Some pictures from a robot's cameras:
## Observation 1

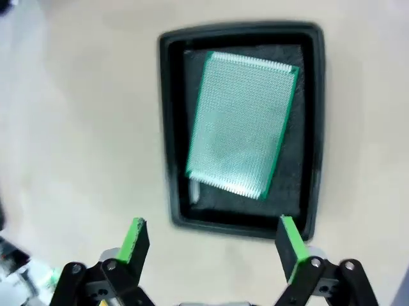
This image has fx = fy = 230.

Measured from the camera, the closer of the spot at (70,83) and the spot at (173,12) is the spot at (173,12).
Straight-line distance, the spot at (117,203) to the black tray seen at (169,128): 143 millimetres.
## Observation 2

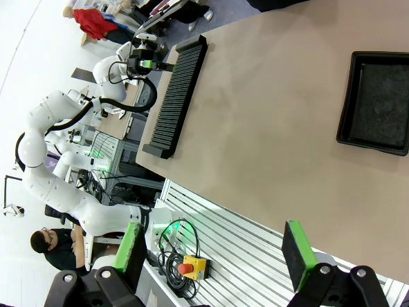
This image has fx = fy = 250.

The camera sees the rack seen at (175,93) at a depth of 943 millimetres.
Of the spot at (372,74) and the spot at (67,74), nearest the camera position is the spot at (372,74).
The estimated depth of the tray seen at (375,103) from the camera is 368 millimetres.
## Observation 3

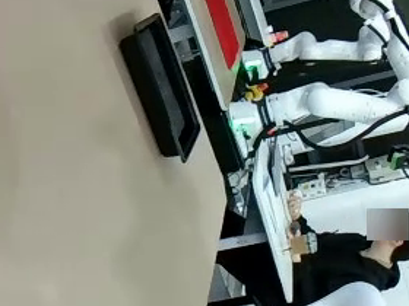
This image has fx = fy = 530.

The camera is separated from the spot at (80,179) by 469 millimetres.
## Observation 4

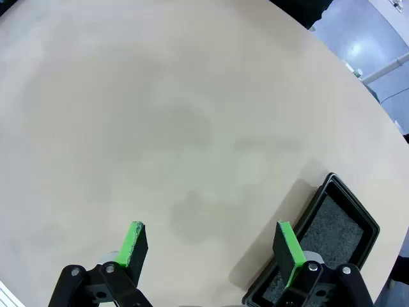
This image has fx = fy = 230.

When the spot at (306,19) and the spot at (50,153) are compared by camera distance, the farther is the spot at (306,19).
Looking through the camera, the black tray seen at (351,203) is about 259 millimetres away.
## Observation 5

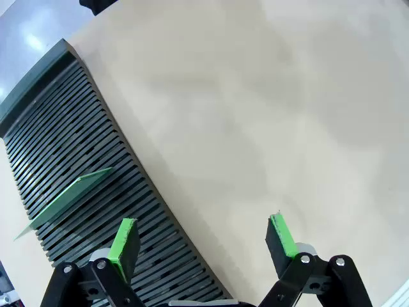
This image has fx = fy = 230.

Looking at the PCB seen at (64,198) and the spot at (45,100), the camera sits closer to the PCB seen at (64,198).
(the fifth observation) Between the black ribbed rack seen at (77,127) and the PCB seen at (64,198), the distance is 86 millimetres.
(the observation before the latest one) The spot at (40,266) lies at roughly 204 millimetres from the camera.
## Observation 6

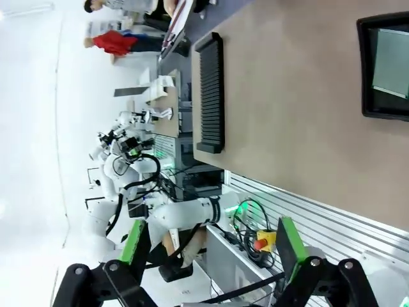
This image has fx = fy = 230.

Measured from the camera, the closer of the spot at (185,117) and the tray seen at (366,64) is the tray seen at (366,64).
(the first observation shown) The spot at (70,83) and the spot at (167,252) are 261 millimetres apart.
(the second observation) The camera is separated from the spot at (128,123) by 1889 millimetres.
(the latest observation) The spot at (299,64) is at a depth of 507 millimetres.
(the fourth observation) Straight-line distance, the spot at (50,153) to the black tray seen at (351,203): 382 millimetres.
